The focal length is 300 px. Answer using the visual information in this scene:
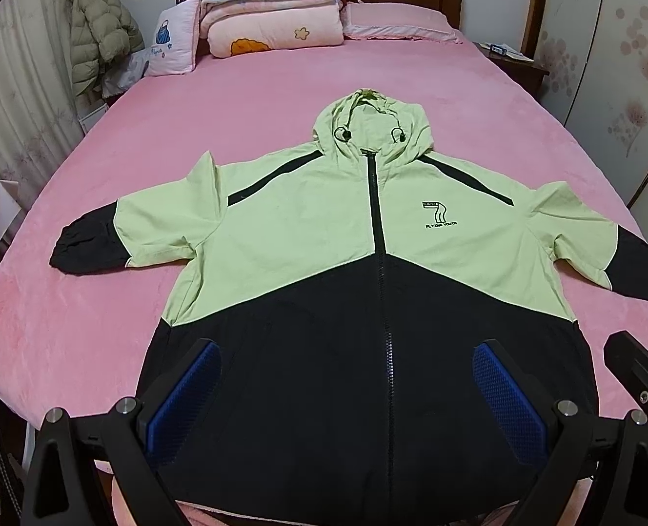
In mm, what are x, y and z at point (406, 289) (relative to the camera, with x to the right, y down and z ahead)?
(102, 34, 361)

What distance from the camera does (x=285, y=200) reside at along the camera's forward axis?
0.473 m

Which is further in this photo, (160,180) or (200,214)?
(160,180)

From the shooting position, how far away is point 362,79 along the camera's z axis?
816 mm

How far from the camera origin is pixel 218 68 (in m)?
1.012

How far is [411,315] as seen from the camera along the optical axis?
13.26 inches

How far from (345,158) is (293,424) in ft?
1.460

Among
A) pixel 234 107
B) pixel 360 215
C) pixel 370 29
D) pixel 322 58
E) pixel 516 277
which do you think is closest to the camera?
pixel 516 277

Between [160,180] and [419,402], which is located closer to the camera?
[419,402]

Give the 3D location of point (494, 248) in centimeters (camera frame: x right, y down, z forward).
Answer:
(24.9, -2.1, 38.9)

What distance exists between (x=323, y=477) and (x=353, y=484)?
0.029 m

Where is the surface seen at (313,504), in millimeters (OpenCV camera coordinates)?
(-15, 231, 217)

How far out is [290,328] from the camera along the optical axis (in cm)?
33.5

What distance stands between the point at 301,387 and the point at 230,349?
94mm

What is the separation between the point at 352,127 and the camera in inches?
22.79

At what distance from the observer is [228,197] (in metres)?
0.482

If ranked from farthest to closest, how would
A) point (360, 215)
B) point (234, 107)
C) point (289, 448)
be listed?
point (234, 107) > point (360, 215) > point (289, 448)

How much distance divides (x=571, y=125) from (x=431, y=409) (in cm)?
187.5

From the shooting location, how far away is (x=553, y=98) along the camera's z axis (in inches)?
50.19

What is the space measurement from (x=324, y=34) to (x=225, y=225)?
112.2 centimetres

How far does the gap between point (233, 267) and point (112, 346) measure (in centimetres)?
22.2

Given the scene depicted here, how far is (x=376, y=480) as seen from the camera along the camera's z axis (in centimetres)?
23.0

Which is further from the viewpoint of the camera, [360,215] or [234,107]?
[234,107]
